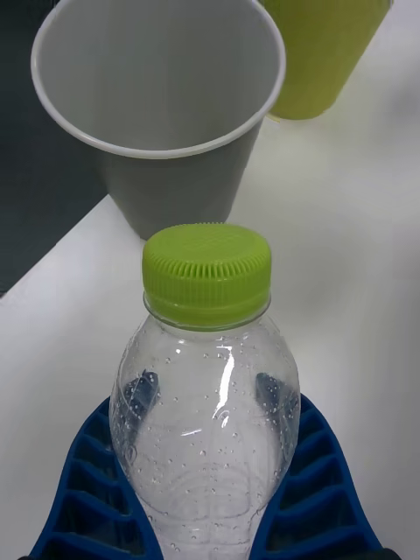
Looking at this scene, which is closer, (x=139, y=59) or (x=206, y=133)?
(x=139, y=59)

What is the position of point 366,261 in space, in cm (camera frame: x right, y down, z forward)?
(21.8, -2.9, 47.6)

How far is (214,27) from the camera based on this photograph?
339mm

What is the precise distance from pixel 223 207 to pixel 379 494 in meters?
0.375

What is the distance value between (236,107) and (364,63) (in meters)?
0.360

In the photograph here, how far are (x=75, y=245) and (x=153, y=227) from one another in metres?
0.139

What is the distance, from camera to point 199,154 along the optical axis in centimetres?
25.5

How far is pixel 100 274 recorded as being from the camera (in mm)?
458

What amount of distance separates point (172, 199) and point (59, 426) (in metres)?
0.295

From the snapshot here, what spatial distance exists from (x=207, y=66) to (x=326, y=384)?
1.297ft

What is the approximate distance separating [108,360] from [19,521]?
190 mm

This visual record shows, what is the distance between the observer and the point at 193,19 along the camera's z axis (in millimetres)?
340

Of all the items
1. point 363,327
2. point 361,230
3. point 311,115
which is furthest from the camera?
point 311,115

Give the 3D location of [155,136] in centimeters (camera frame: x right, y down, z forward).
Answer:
(-7.4, -20.2, 47.6)

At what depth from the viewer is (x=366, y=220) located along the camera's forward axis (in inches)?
19.52

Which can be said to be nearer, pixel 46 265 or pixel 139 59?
pixel 139 59

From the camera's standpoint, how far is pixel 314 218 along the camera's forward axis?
494mm

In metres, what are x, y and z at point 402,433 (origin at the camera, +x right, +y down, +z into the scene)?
(0.231, 0.182, 0.408)

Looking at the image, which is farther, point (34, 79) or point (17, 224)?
point (17, 224)

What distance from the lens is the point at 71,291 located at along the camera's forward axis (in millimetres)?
450

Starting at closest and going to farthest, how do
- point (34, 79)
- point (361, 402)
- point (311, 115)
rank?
point (34, 79)
point (361, 402)
point (311, 115)

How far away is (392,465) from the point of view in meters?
0.396

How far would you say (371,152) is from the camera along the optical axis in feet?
1.748
